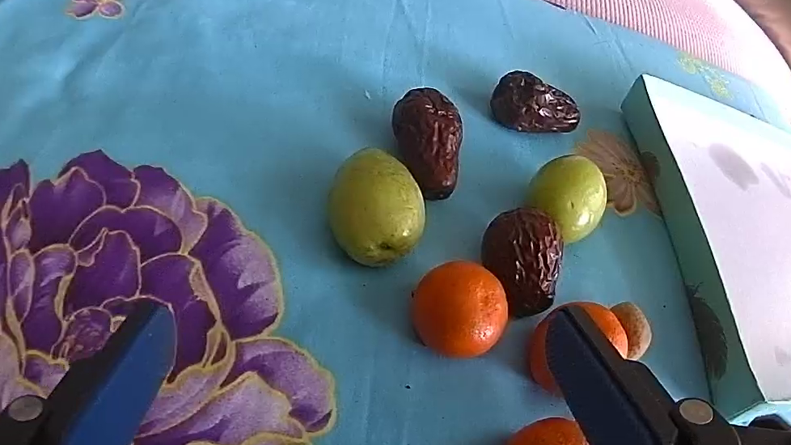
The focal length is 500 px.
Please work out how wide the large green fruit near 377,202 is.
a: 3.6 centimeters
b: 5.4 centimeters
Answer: a
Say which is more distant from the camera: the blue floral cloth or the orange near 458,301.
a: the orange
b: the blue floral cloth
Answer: b
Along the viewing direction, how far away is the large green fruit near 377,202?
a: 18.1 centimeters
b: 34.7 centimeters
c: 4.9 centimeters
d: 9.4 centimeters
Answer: a
